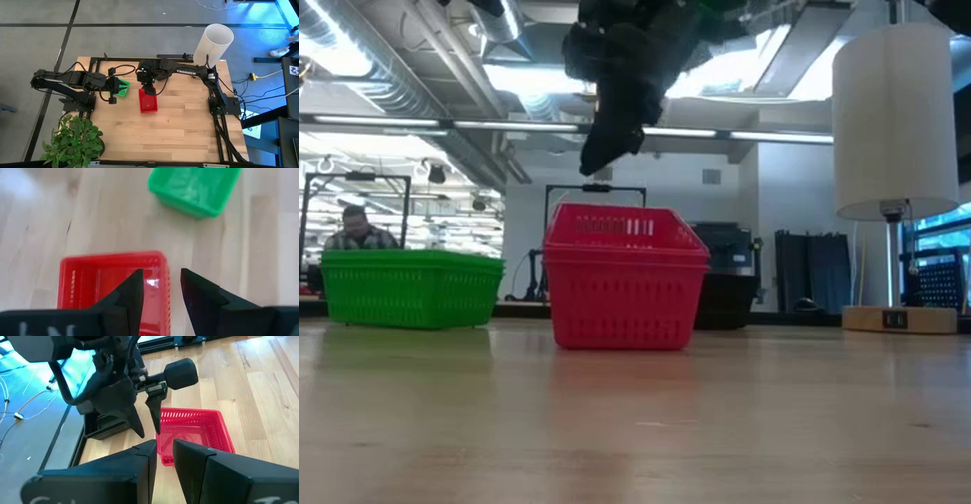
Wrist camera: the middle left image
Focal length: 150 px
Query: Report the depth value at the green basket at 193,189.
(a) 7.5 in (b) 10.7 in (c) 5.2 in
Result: b
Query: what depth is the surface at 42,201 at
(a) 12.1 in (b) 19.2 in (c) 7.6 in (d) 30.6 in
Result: a
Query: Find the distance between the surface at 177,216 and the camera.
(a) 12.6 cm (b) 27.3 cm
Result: b
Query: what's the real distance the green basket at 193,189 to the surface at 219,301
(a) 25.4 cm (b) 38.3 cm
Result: a
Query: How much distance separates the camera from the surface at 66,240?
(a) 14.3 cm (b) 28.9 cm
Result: b
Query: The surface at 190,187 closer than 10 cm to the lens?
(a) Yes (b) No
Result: b
